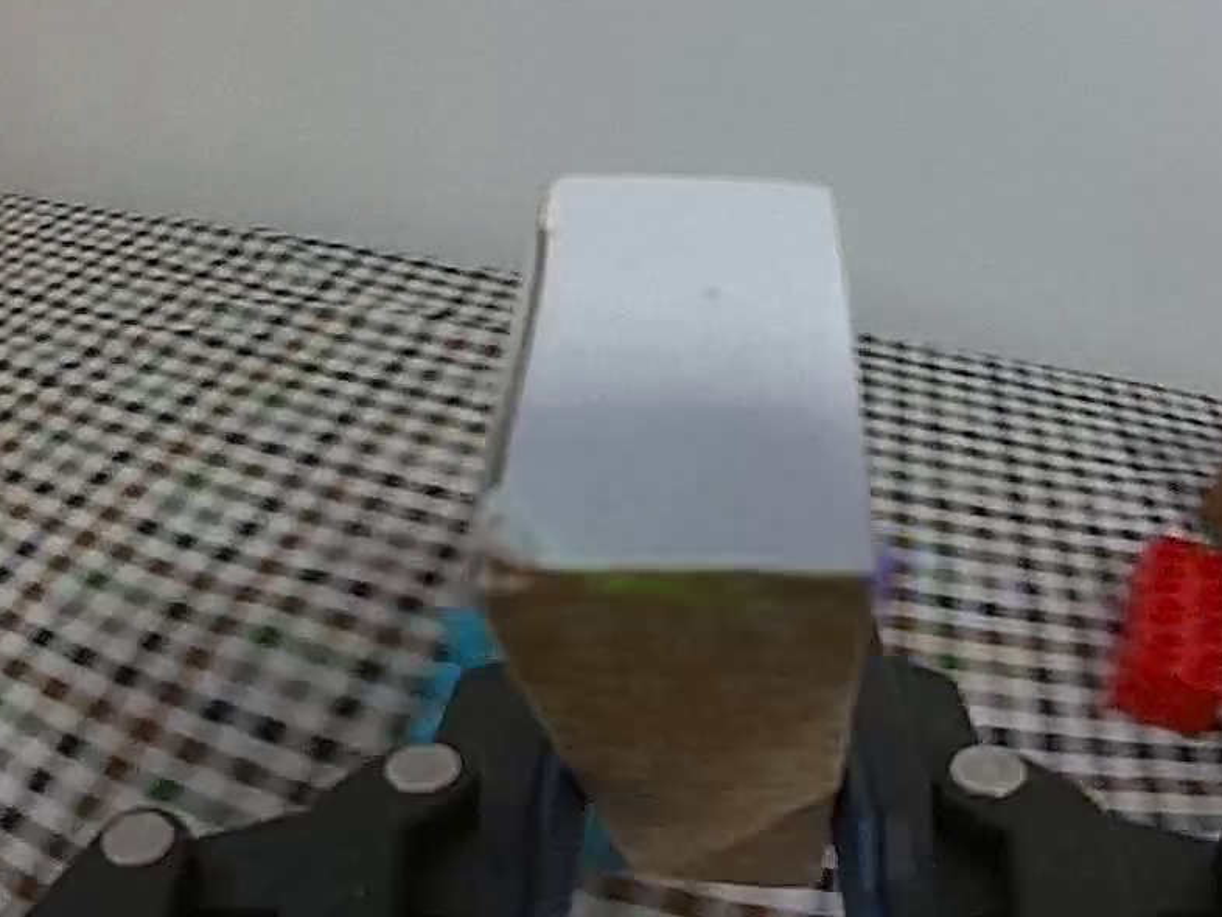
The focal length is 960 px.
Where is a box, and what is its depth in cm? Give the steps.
Position in the image: (677, 505)
Edge pixels: (479, 525), (872, 534)
Apparent size = √((872 - 479)² + (534 - 525)²) = 393 px
Actual size ≈ 2.6 cm
Distance from the camera = focal length · actual size / apparent size = 960 · 2.6 / 393 = 6.4 cm
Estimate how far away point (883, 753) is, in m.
0.087
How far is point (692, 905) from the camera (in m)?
0.174
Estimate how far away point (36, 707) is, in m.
0.175
